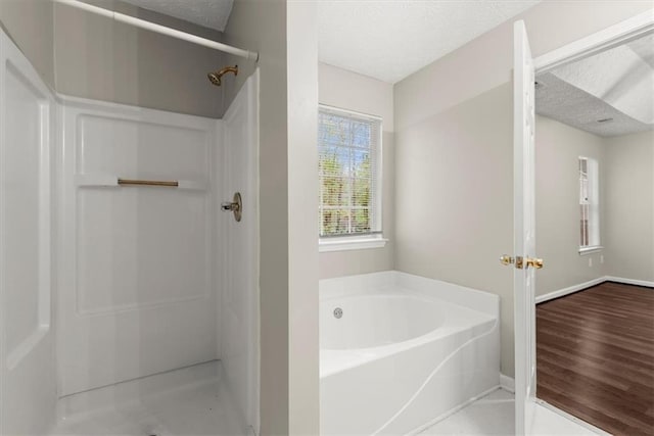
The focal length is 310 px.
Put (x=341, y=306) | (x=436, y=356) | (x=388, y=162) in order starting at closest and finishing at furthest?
(x=436, y=356), (x=341, y=306), (x=388, y=162)

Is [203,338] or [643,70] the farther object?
[643,70]

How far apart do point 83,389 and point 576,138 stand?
6.26 meters

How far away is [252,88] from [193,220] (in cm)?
106

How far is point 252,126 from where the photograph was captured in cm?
137

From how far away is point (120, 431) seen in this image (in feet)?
5.07

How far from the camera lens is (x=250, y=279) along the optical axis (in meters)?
1.40

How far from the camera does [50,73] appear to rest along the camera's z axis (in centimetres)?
157

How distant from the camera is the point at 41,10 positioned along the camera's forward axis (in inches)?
56.7

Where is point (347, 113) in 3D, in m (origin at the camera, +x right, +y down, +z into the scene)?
(0.18, -0.89, 2.61)

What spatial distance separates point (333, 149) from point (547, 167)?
3.19 m

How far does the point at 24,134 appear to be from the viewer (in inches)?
49.9

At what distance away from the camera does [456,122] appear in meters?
2.34

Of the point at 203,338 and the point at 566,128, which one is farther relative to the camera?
the point at 566,128

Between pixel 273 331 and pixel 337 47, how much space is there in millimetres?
2047

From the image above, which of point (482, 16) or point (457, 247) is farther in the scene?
point (457, 247)

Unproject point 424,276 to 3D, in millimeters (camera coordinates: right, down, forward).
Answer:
(832, 496, 2604)

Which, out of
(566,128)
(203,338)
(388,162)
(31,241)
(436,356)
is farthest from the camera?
(566,128)

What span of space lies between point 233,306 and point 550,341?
2.84 meters

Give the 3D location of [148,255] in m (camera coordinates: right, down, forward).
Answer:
(-1.11, 0.23, 1.89)

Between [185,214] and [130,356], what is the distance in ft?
2.94

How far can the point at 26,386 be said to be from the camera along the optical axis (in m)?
1.23

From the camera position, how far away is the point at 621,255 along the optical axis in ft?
16.4
